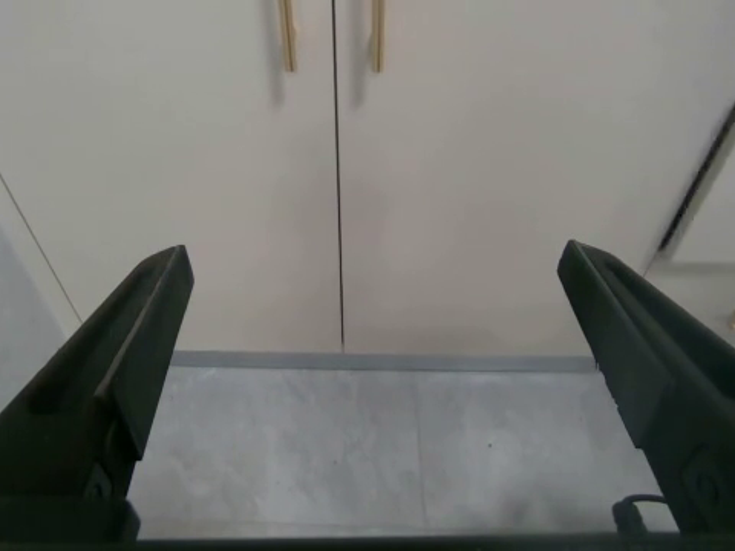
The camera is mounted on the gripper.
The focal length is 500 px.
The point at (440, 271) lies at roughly 26 in from the camera.
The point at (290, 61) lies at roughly 18 in from the camera.
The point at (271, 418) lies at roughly 31 in from the camera.
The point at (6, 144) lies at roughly 20 in from the camera.
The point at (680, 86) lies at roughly 20 in from the camera.
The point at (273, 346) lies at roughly 29 in from the camera.
